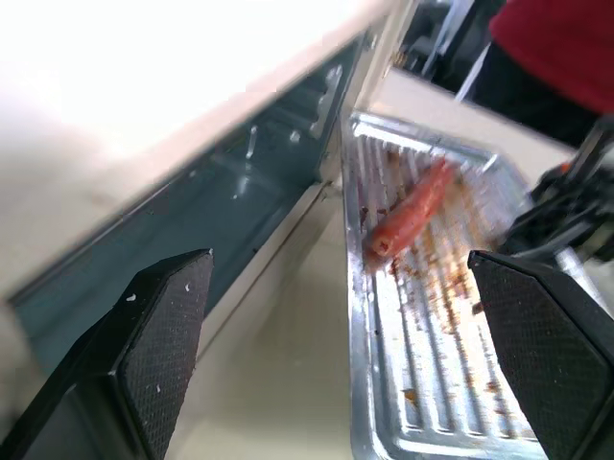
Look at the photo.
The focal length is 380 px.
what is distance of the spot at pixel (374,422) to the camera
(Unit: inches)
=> 5.4 in
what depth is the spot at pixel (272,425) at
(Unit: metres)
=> 0.213 m
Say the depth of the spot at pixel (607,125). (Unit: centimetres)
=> 21.4 cm
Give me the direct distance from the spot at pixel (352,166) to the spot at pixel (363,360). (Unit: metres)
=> 0.136 m
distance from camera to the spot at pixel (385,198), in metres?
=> 0.234 m
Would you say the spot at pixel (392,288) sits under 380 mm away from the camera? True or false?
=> True
